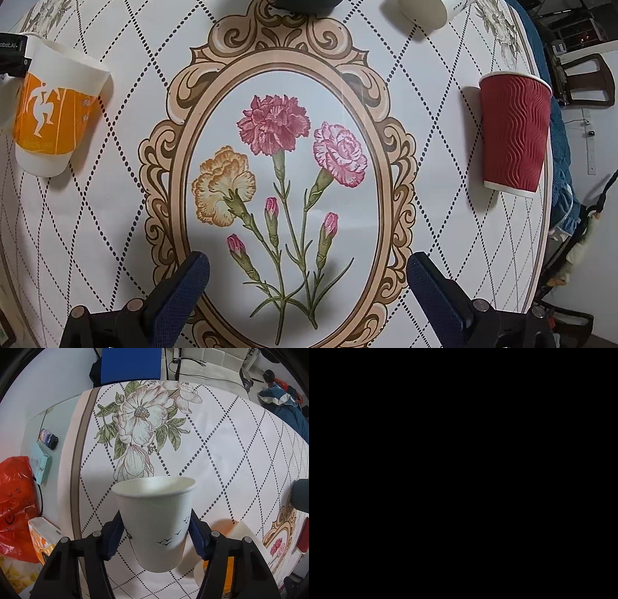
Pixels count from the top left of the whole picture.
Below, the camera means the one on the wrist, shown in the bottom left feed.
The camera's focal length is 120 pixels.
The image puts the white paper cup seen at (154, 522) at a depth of 7 cm.
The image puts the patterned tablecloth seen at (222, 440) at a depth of 14 cm.
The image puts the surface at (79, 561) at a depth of 16 cm.
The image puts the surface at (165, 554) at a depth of 8 cm.
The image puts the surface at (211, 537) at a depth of 7 cm.
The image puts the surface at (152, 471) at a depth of 14 cm.
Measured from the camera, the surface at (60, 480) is 16 cm away.
